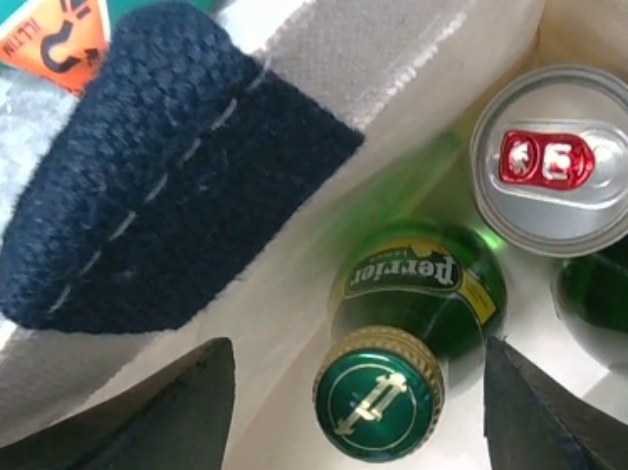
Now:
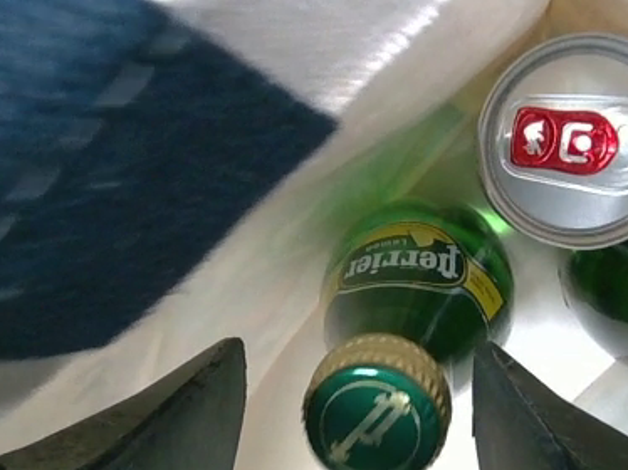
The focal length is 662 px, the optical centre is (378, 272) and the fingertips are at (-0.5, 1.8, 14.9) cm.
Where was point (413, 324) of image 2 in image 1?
[413, 322]
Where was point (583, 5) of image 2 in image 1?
[565, 40]
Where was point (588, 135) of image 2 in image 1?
[567, 154]
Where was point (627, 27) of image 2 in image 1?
[602, 59]
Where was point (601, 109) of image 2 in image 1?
[579, 132]
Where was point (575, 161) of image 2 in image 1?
[556, 178]
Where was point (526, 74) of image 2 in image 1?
[511, 102]
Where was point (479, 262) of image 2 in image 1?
[474, 273]
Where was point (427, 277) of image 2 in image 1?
[425, 283]
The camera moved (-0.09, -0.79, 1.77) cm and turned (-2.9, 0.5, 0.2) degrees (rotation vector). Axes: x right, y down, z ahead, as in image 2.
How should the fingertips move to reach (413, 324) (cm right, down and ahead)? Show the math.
Same point in image 1: (413, 322)
Lens distortion: small
Without the rotation = (413, 322) rotated by (2.9, -0.5, -0.2) degrees = (407, 288)
Parallax in y = 288 - 324 = -36 px
Pixels from centre = 288 - 272 = 16 px
Depth = (focal length * move down - pixels from centre * move ahead) / parallax = (662 * (-0.79) - 16 * 1.77) / (-36) = (-522.98 - 28.32) / (-36) = -551.3 / (-36) = 15.3 cm
Right of the camera = (x - centre x) * depth / focal length = (413 - 378) * 15.3 / 662 = 0.8 cm
Down from the camera = (y - centre y) * depth / focal length = (324 - 272) * 15.3 / 662 = 1.2 cm
From the fingertips = (right, down, depth) - fingertips = (0.8, 1.2, 15.3) - (-0.5, 1.8, 14.9) = (1.3, -0.6, 0.4) cm
Between the fingers? maybe
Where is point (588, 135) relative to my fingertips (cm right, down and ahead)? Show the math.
Same point in image 1: (567, 154)
Lens distortion: small
Without the rotation = (567, 154) rotated by (2.9, -0.5, -0.2) degrees = (562, 119)
Parallax in x = 562 - 588 = -26 px
Pixels from centre = 562 - 378 = 184 px
Depth = (focal length * move right - pixels from centre * move ahead) / parallax = (662 * (-0.09) - 184 * 1.77) / (-26) = (-59.58 - 325.68) / (-26) = -385.26 / (-26) = 14.8 cm
Right of the camera = (x - centre x) * depth / focal length = (588 - 378) * 14.8 / 662 = 4.7 cm
Down from the camera = (y - centre y) * depth / focal length = (135 - 272) * 14.8 / 662 = -3.1 cm
From the fingertips = (right, down, depth) - fingertips = (4.7, -3.1, 14.8) - (-0.5, 1.8, 14.9) = (5.2, -4.9, -0.1) cm
Between the fingers? no
